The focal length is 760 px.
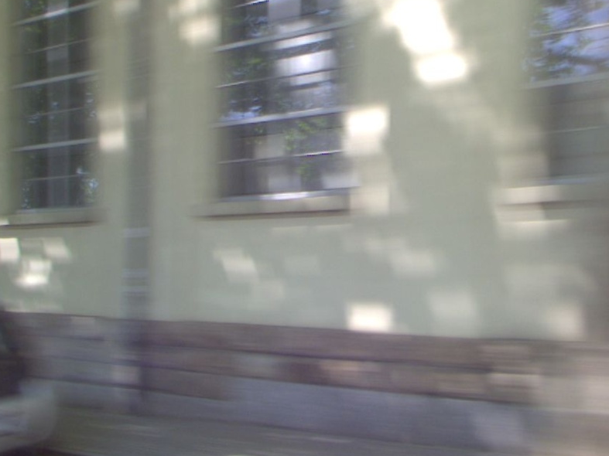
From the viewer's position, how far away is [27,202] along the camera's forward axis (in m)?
10.7

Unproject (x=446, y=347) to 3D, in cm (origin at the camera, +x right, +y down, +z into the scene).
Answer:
(125, 101, 655)

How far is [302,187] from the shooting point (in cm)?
833

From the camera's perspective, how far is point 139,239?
8.69 m

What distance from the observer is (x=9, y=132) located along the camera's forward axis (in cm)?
1051

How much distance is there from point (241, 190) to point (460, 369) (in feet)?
10.8

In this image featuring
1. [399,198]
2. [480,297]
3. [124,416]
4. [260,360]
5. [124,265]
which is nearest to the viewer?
[480,297]

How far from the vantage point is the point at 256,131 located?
8.74 metres

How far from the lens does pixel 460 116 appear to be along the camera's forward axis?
6639 millimetres

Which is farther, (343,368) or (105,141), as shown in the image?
(105,141)

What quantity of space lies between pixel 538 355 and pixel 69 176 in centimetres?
653

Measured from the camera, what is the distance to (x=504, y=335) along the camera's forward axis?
6.37 m

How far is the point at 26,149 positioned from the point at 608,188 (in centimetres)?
897

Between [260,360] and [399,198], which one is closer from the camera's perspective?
[399,198]

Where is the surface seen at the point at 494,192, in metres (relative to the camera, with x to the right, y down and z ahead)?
(1.63, -0.29, 6.46)

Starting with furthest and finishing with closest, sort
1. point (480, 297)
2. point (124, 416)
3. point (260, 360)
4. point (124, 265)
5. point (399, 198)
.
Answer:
point (124, 265), point (124, 416), point (260, 360), point (399, 198), point (480, 297)

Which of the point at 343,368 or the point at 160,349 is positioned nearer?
the point at 343,368

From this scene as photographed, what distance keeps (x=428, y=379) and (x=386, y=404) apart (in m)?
0.49

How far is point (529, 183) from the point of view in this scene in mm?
6391

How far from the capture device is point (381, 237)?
7.06 metres

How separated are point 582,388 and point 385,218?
13.6 feet

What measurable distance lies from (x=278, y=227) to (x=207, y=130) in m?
1.43

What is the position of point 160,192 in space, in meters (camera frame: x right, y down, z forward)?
(-1.61, -0.38, 8.68)
